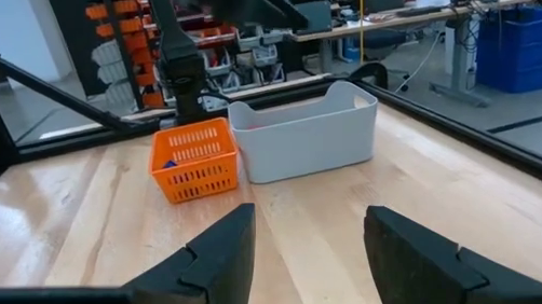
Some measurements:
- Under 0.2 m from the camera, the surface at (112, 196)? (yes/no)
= no
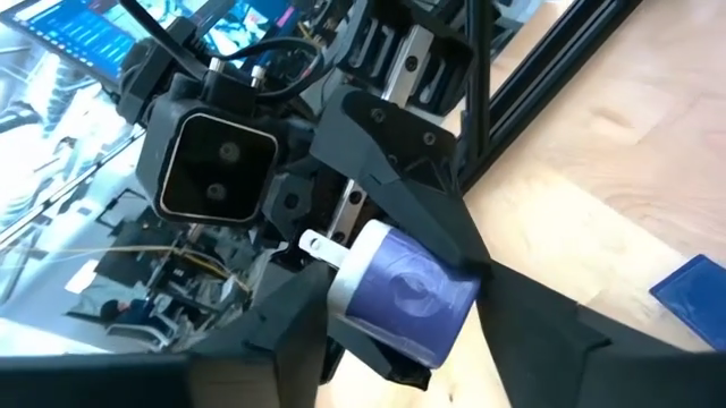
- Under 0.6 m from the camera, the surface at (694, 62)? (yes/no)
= yes
